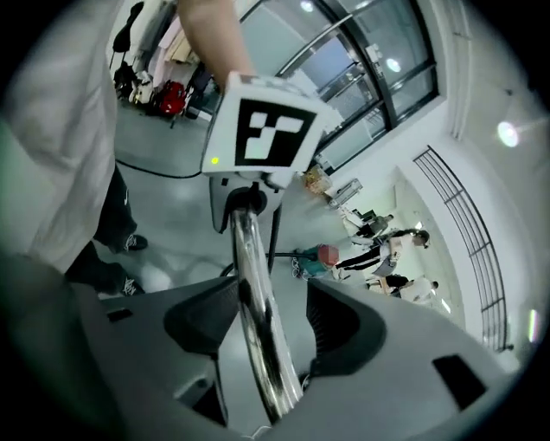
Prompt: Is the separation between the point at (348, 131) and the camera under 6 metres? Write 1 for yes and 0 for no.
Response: 1

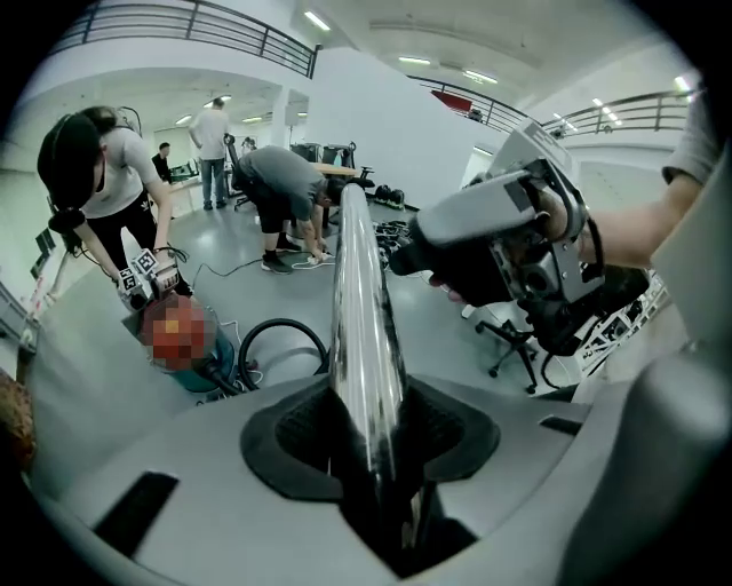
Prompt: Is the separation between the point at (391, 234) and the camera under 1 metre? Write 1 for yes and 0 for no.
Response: 0

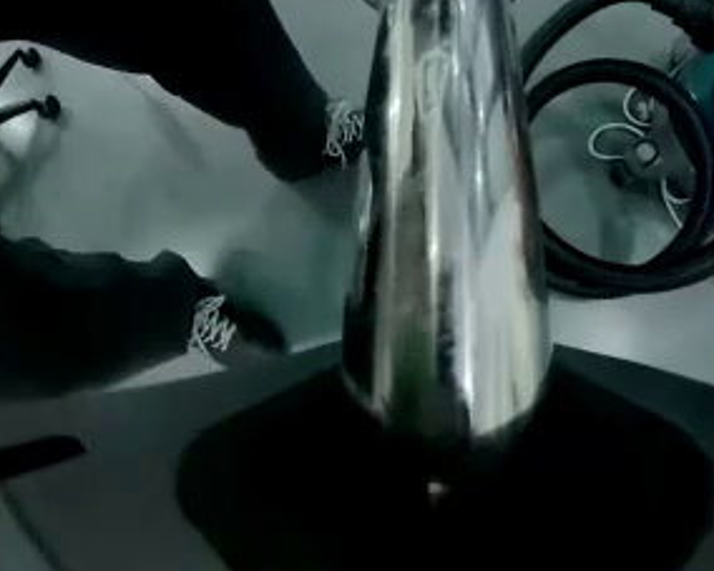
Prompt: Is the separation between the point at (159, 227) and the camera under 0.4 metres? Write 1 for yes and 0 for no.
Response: 0

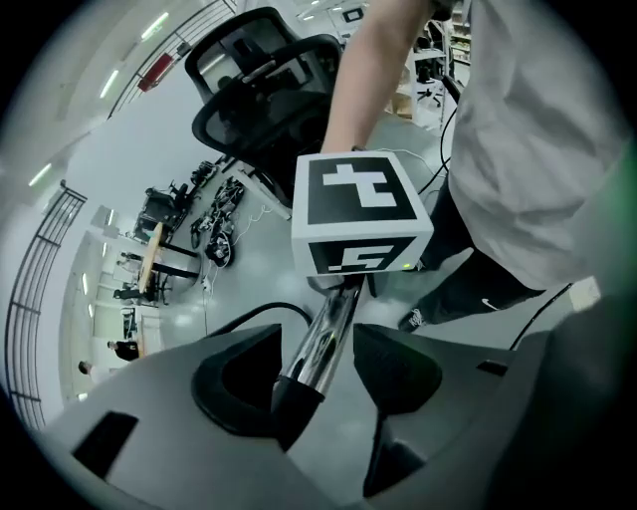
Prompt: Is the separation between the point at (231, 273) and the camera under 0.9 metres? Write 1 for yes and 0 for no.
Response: 0

